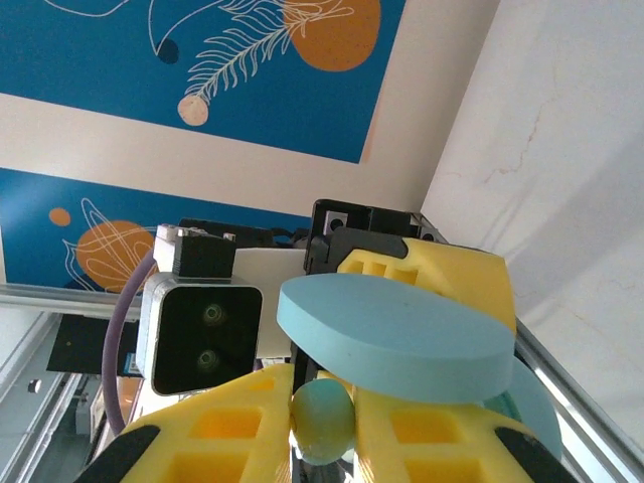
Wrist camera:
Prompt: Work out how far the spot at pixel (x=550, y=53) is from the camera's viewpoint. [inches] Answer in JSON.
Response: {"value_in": 19.1}

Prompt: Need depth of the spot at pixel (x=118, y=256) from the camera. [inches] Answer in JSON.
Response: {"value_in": 29.7}

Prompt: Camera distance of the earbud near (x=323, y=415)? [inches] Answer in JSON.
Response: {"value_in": 3.2}

